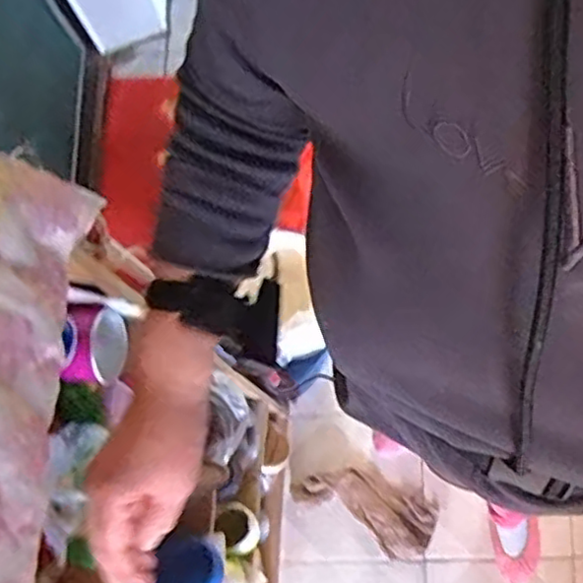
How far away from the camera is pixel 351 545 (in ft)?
4.239

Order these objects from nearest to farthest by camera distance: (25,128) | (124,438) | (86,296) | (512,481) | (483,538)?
(512,481)
(124,438)
(86,296)
(483,538)
(25,128)

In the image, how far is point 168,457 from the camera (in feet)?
1.488

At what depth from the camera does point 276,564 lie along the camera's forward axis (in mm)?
1278

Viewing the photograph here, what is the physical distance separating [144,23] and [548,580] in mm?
1613

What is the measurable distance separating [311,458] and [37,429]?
3.241ft

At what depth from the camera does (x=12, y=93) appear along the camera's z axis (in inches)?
61.52

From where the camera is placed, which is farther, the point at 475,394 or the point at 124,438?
the point at 124,438

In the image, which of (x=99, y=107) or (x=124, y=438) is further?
(x=99, y=107)

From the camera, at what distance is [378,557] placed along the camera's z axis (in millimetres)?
1279

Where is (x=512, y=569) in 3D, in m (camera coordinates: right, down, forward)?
(0.436, 0.550, 1.214)

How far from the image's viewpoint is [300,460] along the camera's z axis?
53.62 inches

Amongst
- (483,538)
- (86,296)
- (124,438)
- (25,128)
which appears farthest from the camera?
(25,128)

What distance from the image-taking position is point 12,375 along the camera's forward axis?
42.2 centimetres

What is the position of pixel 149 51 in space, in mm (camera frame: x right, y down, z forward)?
(-328, -566, 1721)

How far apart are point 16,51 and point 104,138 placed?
9.16 inches

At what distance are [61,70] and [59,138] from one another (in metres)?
0.150

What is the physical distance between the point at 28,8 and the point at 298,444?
107.6cm

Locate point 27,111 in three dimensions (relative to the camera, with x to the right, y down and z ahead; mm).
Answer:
(-571, -387, 1609)

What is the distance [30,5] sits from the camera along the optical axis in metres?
1.539

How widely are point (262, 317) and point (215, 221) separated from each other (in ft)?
0.246

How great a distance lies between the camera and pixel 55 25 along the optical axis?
1.604m
